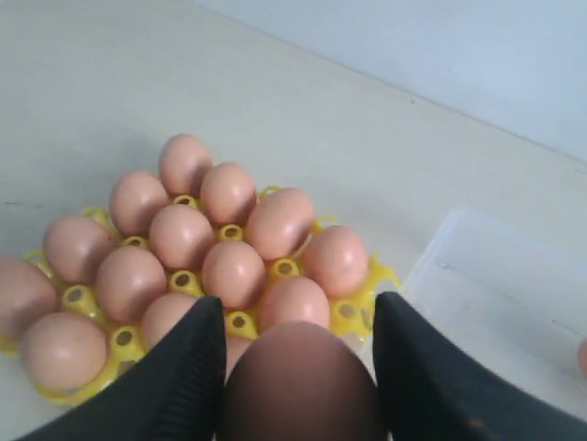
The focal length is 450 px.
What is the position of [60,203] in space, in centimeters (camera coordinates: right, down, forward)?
(-20.2, 0.1, 39.9)

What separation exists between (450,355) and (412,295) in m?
0.277

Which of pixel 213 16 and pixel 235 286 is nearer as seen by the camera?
pixel 235 286

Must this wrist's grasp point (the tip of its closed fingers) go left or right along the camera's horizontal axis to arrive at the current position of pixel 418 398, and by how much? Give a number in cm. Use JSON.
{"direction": "right", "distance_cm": 2.0}

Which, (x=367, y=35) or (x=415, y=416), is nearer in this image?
(x=415, y=416)

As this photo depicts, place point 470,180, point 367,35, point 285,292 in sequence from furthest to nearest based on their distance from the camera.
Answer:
1. point 367,35
2. point 470,180
3. point 285,292

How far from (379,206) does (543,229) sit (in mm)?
138

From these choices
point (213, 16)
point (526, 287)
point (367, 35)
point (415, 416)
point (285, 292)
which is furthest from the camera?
point (213, 16)

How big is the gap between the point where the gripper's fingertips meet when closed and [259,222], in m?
0.184

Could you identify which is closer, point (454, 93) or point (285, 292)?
point (285, 292)

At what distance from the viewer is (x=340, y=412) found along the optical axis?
2.66 inches

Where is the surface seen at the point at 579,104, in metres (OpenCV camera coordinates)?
(0.254, -0.087, 0.404)

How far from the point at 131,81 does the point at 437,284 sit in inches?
15.25

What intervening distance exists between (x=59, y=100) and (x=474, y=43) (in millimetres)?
425

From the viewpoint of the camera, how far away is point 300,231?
0.996 feet

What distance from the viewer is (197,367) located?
0.289 ft

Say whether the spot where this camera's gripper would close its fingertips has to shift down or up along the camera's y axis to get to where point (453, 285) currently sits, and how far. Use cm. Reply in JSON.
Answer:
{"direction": "down", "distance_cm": 3.1}

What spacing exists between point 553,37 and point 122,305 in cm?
39.2

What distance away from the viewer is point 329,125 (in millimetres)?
468

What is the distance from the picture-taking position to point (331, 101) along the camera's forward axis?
1.614 ft

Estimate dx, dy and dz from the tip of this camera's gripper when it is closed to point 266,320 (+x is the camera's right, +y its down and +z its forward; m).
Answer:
(-0.016, 0.033, 0.138)

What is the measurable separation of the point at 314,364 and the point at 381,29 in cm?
45.5

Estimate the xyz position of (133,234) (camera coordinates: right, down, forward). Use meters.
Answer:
(-0.113, 0.023, 0.322)

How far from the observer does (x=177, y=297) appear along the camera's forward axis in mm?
262

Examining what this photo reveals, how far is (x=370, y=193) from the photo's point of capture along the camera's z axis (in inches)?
16.19

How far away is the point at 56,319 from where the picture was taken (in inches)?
9.91

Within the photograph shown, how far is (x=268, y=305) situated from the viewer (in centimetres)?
26.0
